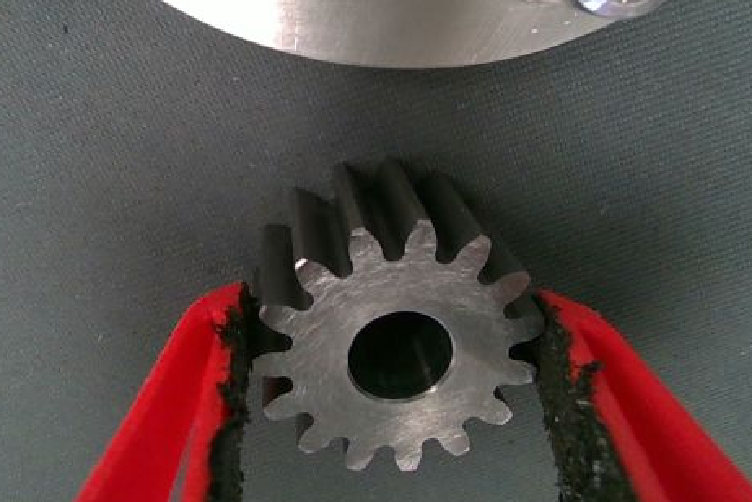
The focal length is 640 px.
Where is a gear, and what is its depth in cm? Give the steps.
Location: (388, 289)
Opposite edges: (258, 312), (540, 318)
Size in pixels = √((540 − 258)² + (318 − 312)²) = 282 px
Real size ≈ 3.8 cm
Depth = focal length × real size / size in pixels = 640 × 3.8 / 282 = 8.6 cm
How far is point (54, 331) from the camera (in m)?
0.111
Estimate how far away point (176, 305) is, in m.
0.112
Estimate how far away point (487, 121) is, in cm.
10.5
